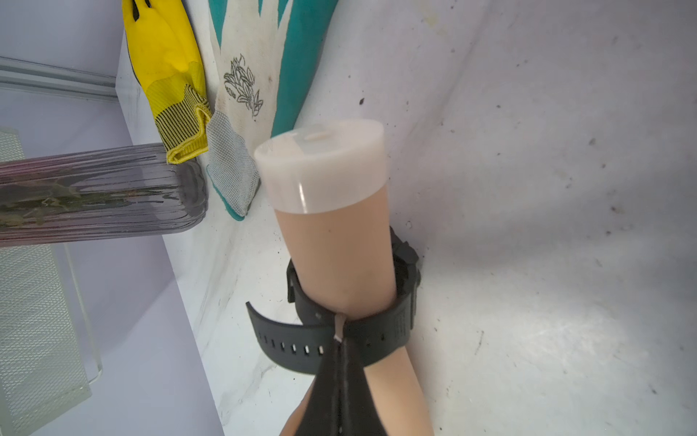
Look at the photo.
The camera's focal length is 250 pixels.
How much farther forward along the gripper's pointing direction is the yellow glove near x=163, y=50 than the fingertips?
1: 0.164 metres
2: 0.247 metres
2: 0.247 metres

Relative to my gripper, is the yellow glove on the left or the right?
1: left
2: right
1: left

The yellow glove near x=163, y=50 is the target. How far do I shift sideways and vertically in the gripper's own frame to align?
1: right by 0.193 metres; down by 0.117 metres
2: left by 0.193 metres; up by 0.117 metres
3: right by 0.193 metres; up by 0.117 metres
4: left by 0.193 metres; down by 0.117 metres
2: left by 0.193 metres; up by 0.117 metres

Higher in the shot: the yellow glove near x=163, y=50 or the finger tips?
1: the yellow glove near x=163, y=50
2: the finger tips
1: the yellow glove near x=163, y=50

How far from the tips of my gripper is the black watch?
0.022 metres

